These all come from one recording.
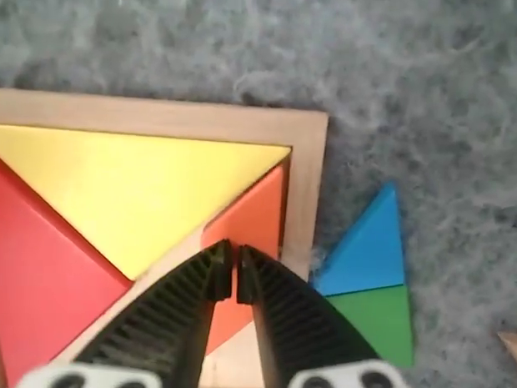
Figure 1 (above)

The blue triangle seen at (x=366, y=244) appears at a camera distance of 0.12 metres.
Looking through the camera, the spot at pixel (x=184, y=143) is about 0.11 metres away.
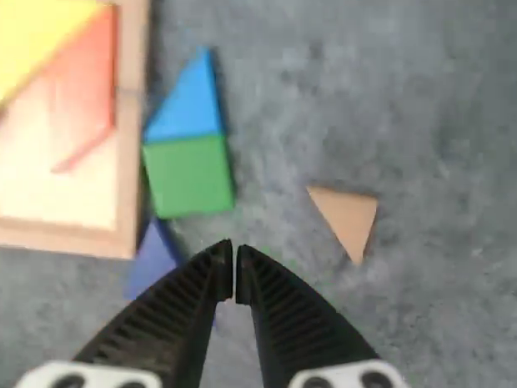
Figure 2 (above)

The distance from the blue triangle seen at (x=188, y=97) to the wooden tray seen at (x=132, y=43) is 0.03 metres.
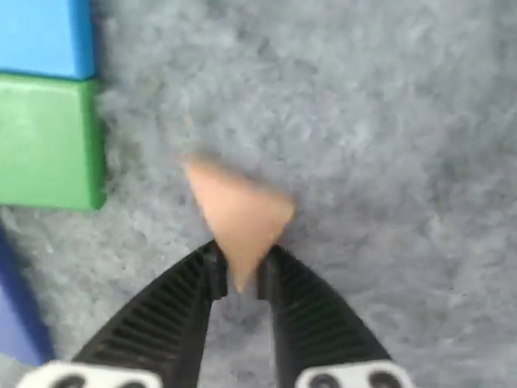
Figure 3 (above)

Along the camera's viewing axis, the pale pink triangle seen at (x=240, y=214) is 0.10 metres out.
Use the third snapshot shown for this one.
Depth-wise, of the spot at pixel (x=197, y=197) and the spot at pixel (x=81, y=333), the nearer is the spot at pixel (x=197, y=197).
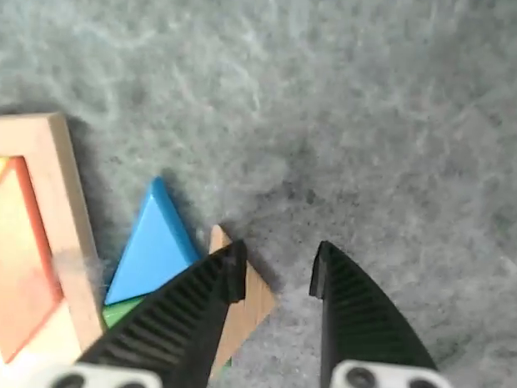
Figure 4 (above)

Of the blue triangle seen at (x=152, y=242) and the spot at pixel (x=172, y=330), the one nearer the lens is the spot at pixel (x=172, y=330).
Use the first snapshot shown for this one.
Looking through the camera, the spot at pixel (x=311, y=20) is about 0.11 metres away.
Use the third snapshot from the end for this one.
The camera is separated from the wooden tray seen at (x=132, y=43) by 0.14 metres.
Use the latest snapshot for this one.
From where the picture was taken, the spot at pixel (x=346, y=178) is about 0.12 metres away.
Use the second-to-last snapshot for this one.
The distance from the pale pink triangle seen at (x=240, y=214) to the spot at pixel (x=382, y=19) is 0.06 metres.
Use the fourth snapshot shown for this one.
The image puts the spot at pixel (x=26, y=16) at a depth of 0.10 metres.
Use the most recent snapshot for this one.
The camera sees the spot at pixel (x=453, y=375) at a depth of 0.14 metres.
